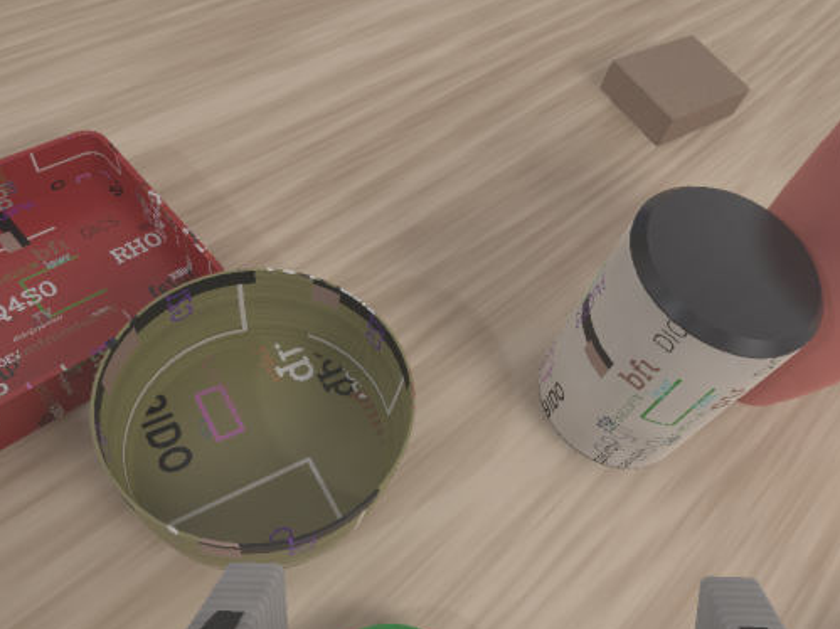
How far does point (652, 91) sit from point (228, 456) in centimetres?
32.4 cm
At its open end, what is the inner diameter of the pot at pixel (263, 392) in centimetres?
10.2 cm
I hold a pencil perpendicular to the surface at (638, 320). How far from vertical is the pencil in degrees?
90 degrees
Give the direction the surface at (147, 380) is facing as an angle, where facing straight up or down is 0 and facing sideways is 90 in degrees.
84 degrees
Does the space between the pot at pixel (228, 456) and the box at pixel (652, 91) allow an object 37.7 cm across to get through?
no
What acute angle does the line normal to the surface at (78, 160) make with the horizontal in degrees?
0 degrees
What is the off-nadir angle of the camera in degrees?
34 degrees
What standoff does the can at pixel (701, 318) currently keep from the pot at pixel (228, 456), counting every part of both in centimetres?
6.8 cm
